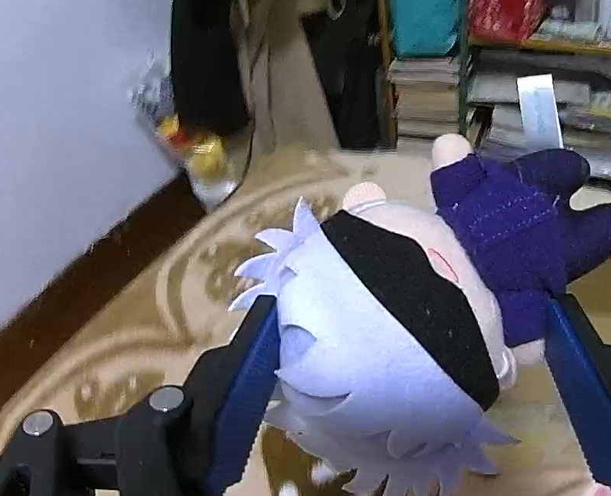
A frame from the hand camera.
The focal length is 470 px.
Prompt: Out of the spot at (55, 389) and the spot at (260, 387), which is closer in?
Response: the spot at (260, 387)

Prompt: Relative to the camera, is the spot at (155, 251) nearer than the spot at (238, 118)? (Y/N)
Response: N

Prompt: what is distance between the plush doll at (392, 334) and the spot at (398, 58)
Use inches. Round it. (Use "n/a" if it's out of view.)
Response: 43 inches

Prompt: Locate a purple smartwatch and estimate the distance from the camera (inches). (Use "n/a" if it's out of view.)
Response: n/a

